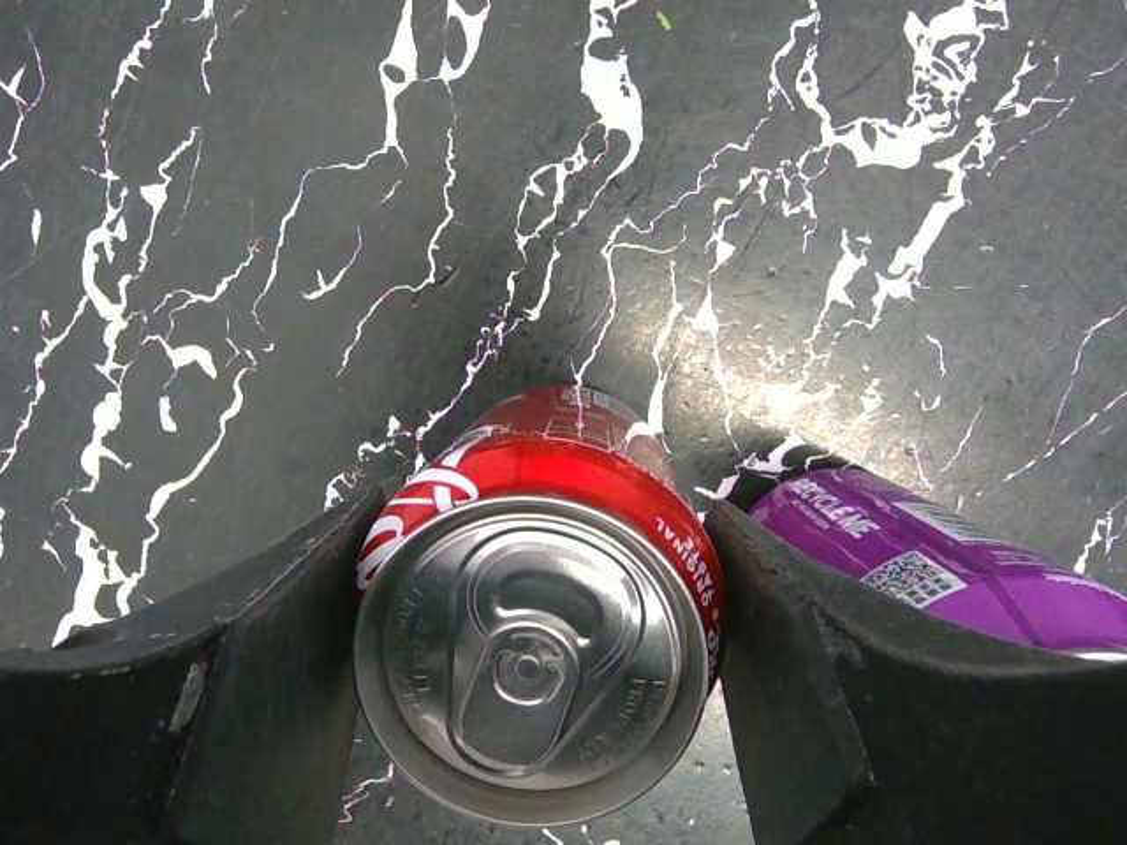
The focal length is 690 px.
At which pixel can you see the red can, and how far away, in mm?
(537, 608), 100 millimetres
Find a purple can and give the pixel.
(987, 583)
